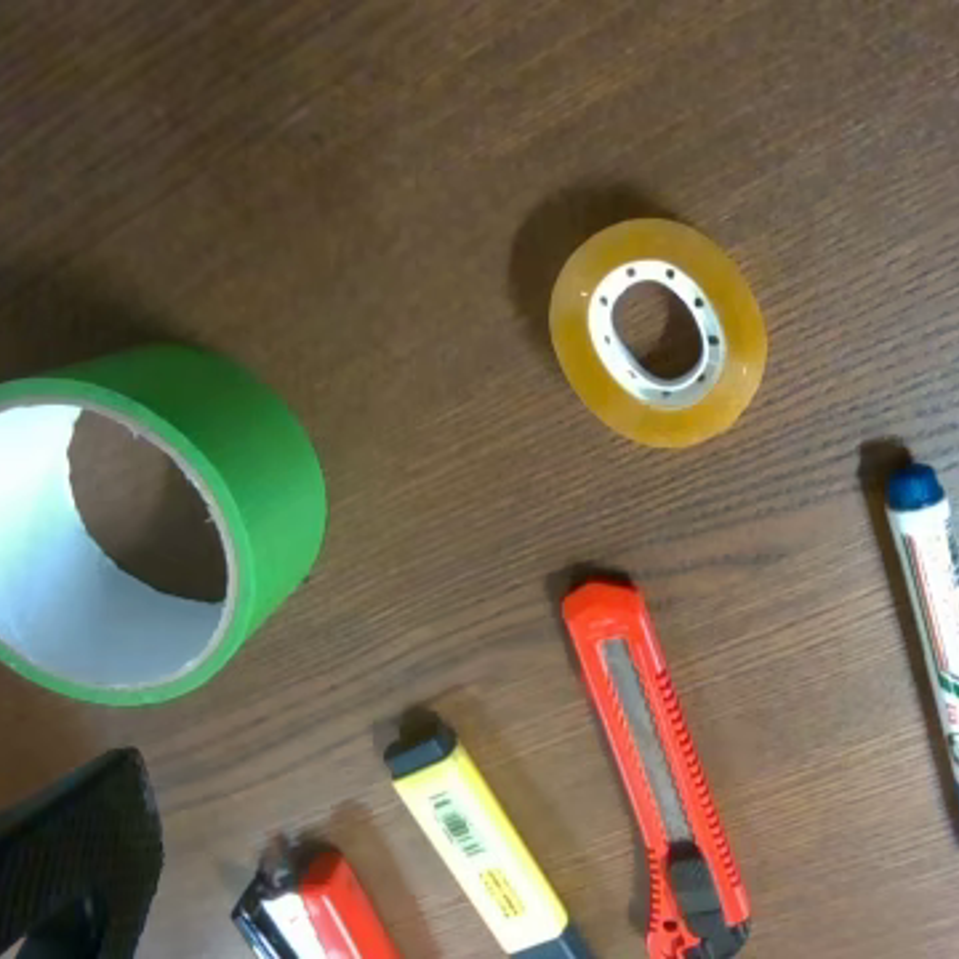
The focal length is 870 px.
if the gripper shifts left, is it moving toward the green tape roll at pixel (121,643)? Yes.
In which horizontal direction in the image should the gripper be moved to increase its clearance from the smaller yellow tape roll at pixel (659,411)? left
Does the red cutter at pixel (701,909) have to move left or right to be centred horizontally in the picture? left
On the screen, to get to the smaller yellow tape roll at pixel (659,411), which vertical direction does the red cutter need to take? up
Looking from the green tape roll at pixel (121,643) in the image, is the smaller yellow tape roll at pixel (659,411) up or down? up
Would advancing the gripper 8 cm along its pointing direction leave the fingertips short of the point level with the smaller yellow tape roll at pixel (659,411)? Yes.
